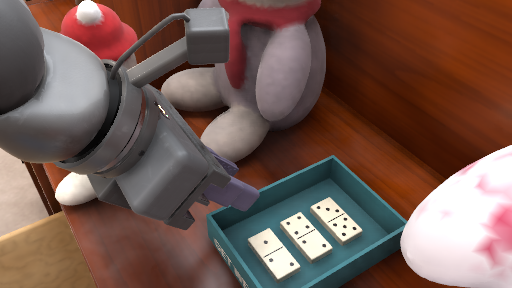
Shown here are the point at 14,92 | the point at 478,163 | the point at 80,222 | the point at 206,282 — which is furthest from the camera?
the point at 80,222

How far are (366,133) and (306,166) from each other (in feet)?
0.304

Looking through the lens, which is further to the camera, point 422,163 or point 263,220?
point 422,163

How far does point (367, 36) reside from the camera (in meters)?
0.480

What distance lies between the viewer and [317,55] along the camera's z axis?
45.4 cm

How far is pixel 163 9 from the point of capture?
0.517m

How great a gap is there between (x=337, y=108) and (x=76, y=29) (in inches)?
12.64

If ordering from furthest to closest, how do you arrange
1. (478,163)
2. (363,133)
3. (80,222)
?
1. (363,133)
2. (80,222)
3. (478,163)

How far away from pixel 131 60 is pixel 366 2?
0.808 ft

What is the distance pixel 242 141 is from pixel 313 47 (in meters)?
0.118

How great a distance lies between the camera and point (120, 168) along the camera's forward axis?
263mm

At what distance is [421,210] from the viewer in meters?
0.253

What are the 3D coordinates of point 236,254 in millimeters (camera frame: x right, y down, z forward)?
(-16, 88, 358)

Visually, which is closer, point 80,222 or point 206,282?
point 206,282

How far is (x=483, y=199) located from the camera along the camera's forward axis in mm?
219

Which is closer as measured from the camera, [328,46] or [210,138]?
[210,138]

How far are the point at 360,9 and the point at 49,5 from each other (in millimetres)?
552

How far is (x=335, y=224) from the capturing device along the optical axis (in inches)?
16.03

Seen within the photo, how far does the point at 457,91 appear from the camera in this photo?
1.341ft

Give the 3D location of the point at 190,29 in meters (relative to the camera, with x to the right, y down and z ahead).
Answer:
(-0.035, -0.061, 0.240)

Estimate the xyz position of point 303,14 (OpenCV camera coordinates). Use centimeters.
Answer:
(4.4, -12.0, 41.6)

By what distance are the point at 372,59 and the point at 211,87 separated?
18.3 cm

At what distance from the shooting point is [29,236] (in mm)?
560
